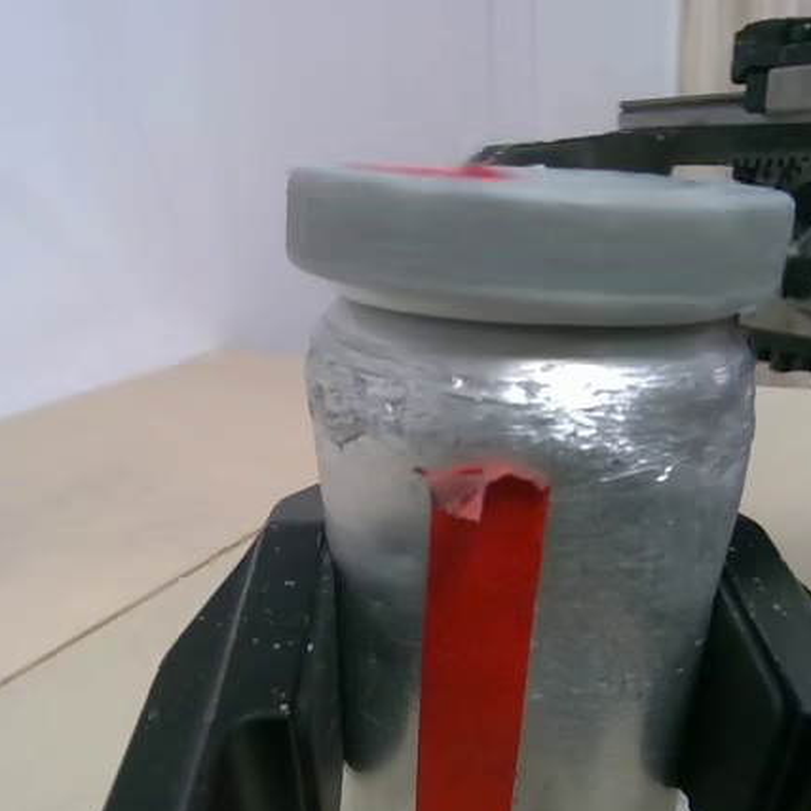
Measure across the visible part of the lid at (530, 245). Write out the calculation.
Real span ≈ 4.1 cm
Edge pixels: (285, 236), (784, 256)
Span in the image = √((784 - 285)² + (256 - 236)²) = 499 px
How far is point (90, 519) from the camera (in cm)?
39.6
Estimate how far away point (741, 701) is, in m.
0.065
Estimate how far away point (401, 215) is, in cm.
5.7
